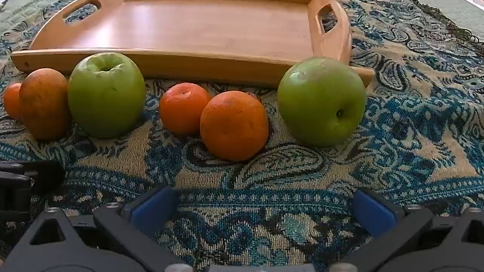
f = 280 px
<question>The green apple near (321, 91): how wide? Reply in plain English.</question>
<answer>For the green apple near (321, 91), the width is 54 mm.</answer>
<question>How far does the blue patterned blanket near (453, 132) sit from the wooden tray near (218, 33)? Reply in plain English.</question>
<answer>The wooden tray near (218, 33) and the blue patterned blanket near (453, 132) are 248 mm apart.</answer>
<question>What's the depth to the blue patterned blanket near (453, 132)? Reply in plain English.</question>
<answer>The z-distance from the camera to the blue patterned blanket near (453, 132) is 187 mm.</answer>
